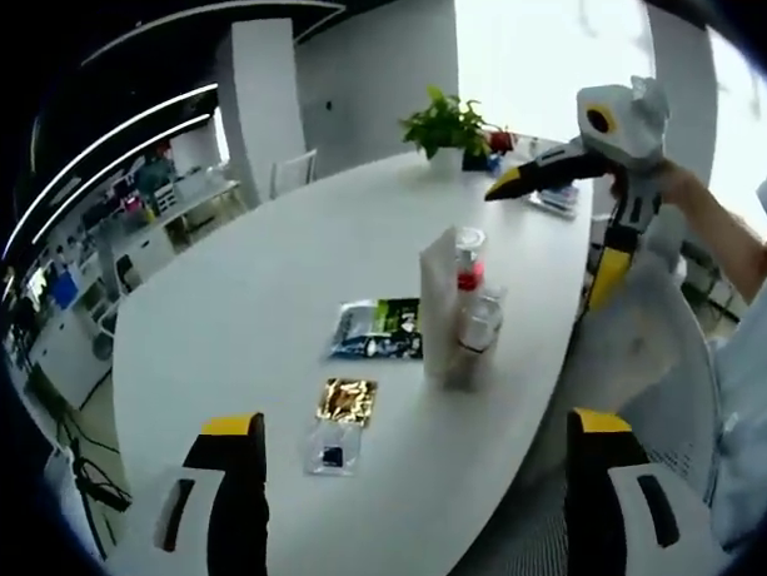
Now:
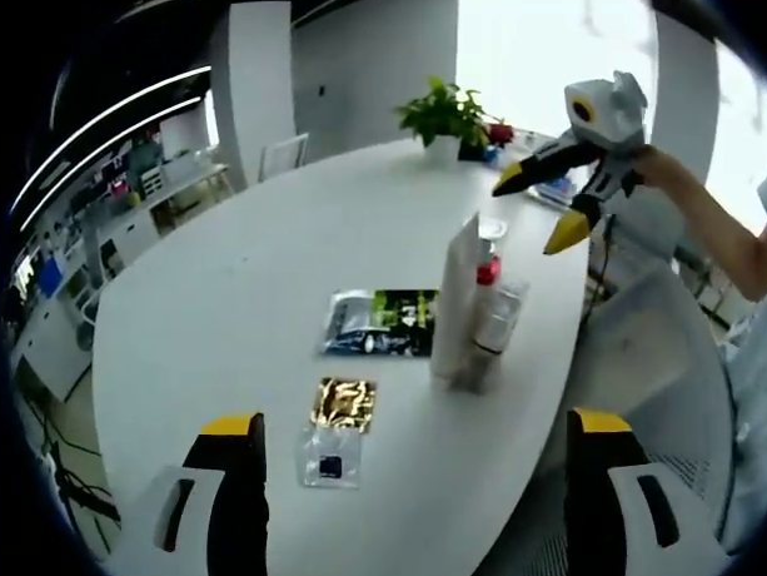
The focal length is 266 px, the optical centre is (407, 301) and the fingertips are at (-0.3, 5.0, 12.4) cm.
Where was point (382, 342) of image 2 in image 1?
[383, 346]
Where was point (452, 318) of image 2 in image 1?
[436, 322]
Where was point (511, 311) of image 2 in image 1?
[489, 313]
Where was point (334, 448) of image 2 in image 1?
[337, 440]
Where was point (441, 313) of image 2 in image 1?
[424, 318]
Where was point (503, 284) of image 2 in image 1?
[485, 289]
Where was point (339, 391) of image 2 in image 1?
[343, 390]
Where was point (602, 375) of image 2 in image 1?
[595, 374]
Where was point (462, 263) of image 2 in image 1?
[439, 271]
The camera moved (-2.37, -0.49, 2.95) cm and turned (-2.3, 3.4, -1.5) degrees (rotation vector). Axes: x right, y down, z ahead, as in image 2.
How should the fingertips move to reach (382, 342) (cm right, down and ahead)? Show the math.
In image 1: (383, 346)
Lens distortion: small
Corrected for the turn = (383, 346) rotated by (2.3, -3.4, 1.5) degrees = (366, 335)
Shift in x = 366 - 382 = -16 px
Pixels from centre = 366 - 407 = -41 px
Depth = (focal length * move right - pixels from centre * move ahead) / shift = (266 * (-2.37) - (-41) * 2.95) / (-16) = (-630.42 - (-120.95)) / (-16) = -509.47 / (-16) = 31.8 cm
Right of the camera = (x - centre x) * depth / focal length = (382 - 407) * 31.8 / 266 = -3.0 cm
Down from the camera = (y - centre y) * depth / focal length = (342 - 301) * 31.8 / 266 = 4.9 cm
From the fingertips = (right, down, depth) - fingertips = (-3.0, 4.9, 31.8) - (-0.3, 5.0, 12.4) = (-2.7, -0.1, 19.4) cm
Between the fingers? no
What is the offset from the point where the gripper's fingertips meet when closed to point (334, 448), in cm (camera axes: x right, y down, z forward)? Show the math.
In image 1: (337, 440)
Lens distortion: too large to triangulate
Estimated depth: about 22.4 cm
Right of the camera: about -7.1 cm
Down from the camera: about 14.4 cm
From the fingertips = (right, down, depth) - fingertips = (-7.1, 14.4, 22.4) - (-0.3, 5.0, 12.4) = (-6.8, 9.4, 10.0) cm
Between the fingers? no
